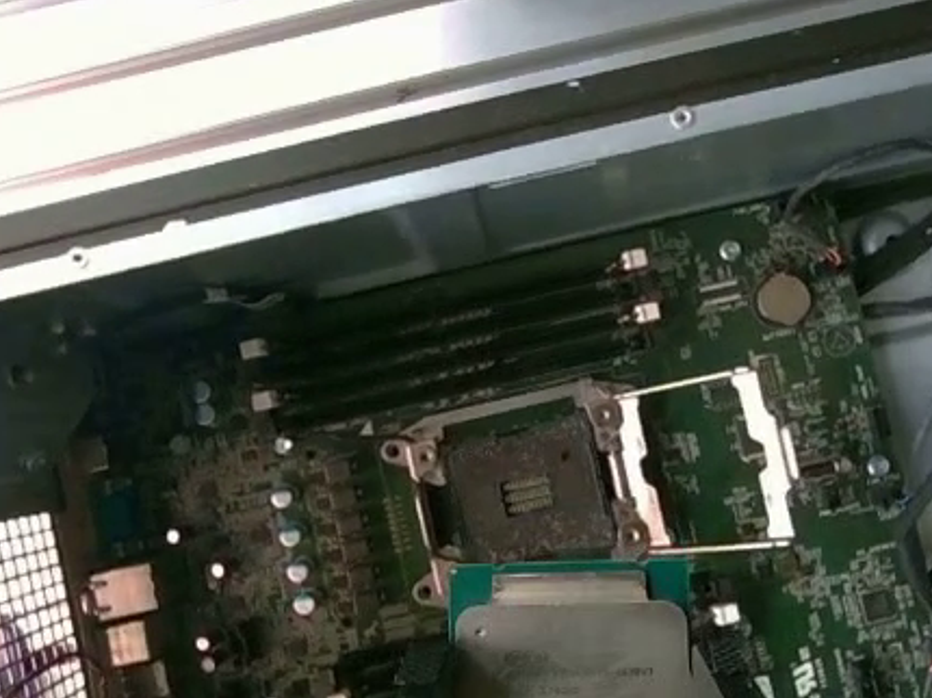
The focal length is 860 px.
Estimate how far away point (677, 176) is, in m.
0.28
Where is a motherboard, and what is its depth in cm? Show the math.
Position in the image: (659, 391)
Edge pixels: (164, 605), (896, 473)
Size in the image = √((896 - 164)² + (605 - 473)²) = 744 px
Physical size ≈ 28.3 cm
Distance from the camera = focal length × physical size / size in the image = 860 × 28.3 / 744 = 32.7 cm
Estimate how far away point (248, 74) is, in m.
0.37
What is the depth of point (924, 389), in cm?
34.7
